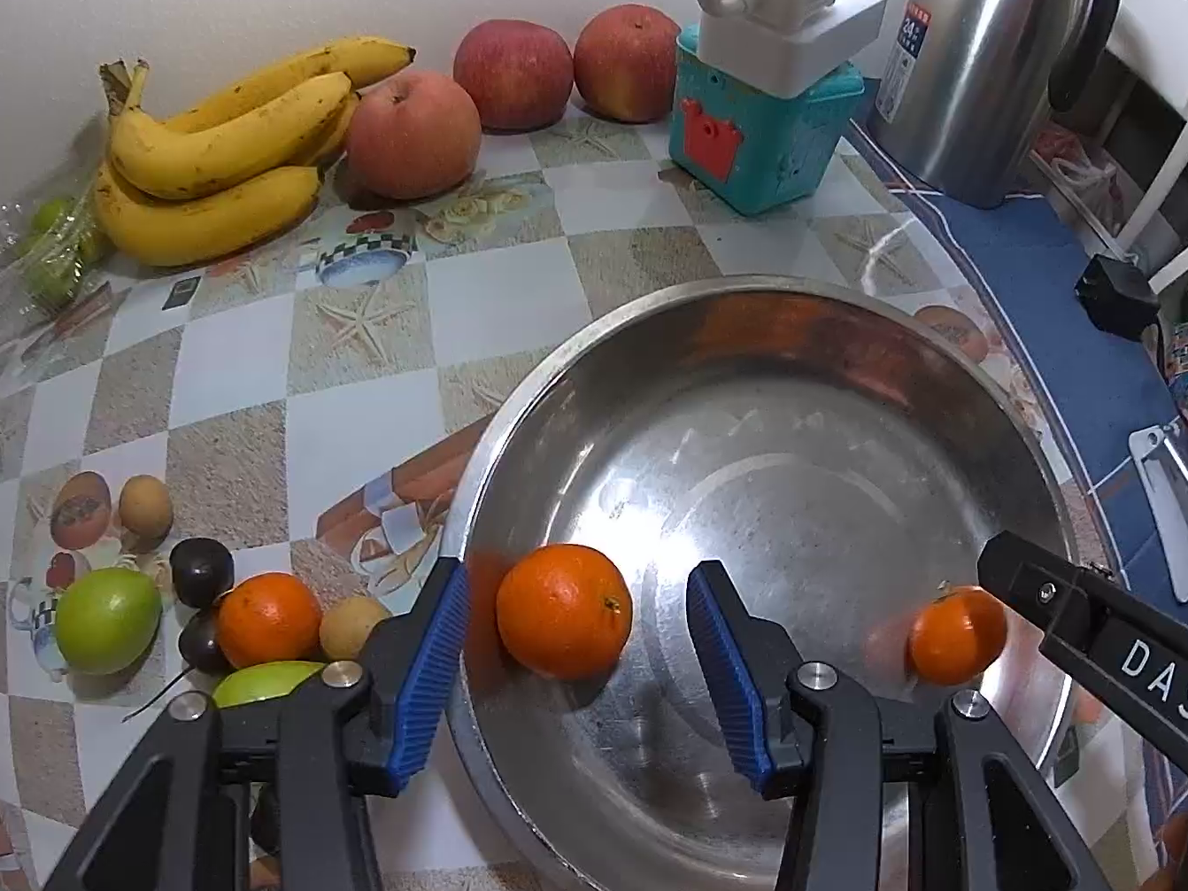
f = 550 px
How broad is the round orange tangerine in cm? 3.9 cm
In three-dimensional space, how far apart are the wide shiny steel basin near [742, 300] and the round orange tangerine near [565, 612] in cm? 13.0 cm
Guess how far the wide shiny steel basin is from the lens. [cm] 19.4 cm
